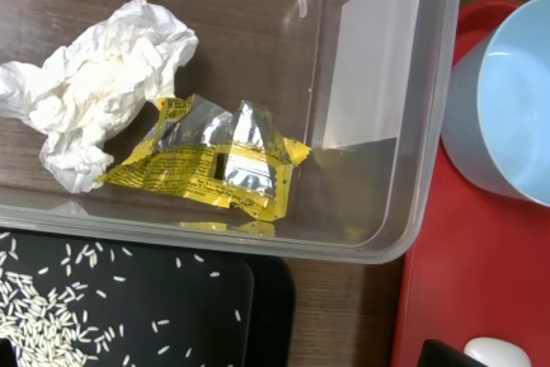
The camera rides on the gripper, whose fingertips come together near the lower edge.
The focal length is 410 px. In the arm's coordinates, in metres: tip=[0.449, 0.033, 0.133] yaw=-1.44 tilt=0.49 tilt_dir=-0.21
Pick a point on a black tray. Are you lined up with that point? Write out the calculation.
Black tray: pixel (173, 293)
Going straight down, the gripper lands at: (174, 276)
Offset right in the picture ≈ 0.000 m
Offset up in the picture ≈ -0.010 m
Picture right, in the arm's axes = (cos(yaw), sin(yaw)) = (cos(-1.44), sin(-1.44)) = (0.130, -0.991)
Picture up, in the arm's axes = (-sin(yaw), cos(yaw)) = (0.991, 0.130)
Move = offset right × picture right + offset up × picture up = 0.000 × (0.130, -0.991) + (-0.010) × (0.991, 0.130) = (-0.010, -0.001) m
Goal = tip + move = (0.449, 0.033) + (-0.010, -0.001) = (0.439, 0.032) m
Distance to move = √((-0.010)² + (-0.001)²) = 0.010 m
Lined up (within 0.02 m)? 0.010 < 0.02, so yes
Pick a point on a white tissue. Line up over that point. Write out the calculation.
White tissue: pixel (76, 98)
Going straight down, the gripper lands at: (174, 276)
Offset right in the picture ≈ -0.049 m
Offset up in the picture ≈ 0.088 m
Picture right, in the arm's axes = (cos(yaw), sin(yaw)) = (cos(-1.44), sin(-1.44)) = (0.130, -0.991)
Picture up, in the arm's axes = (-sin(yaw), cos(yaw)) = (0.991, 0.130)
Move = offset right × picture right + offset up × picture up = -0.049 × (0.130, -0.991) + 0.088 × (0.991, 0.130) = (0.081, 0.060) m
Goal = tip + move = (0.449, 0.033) + (0.081, 0.060) = (0.530, 0.093) m
Distance to move = √(0.081² + 0.060²) = 0.101 m
Lined up already (within 0.02 m)? 0.101 ≥ 0.02, so no
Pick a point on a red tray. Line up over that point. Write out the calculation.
Red tray: pixel (489, 287)
Going straight down, the gripper lands at: (174, 276)
Offset right in the picture ≈ 0.212 m
Offset up in the picture ≈ -0.012 m
Picture right, in the arm's axes = (cos(yaw), sin(yaw)) = (cos(-1.44), sin(-1.44)) = (0.130, -0.991)
Picture up, in the arm's axes = (-sin(yaw), cos(yaw)) = (0.991, 0.130)
Move = offset right × picture right + offset up × picture up = 0.212 × (0.130, -0.991) + (-0.012) × (0.991, 0.130) = (0.016, -0.212) m
Goal = tip + move = (0.449, 0.033) + (0.016, -0.212) = (0.465, -0.179) m
Distance to move = √(0.016² + (-0.212)²) = 0.213 m
Lined up already (within 0.02 m)? 0.213 ≥ 0.02, so no
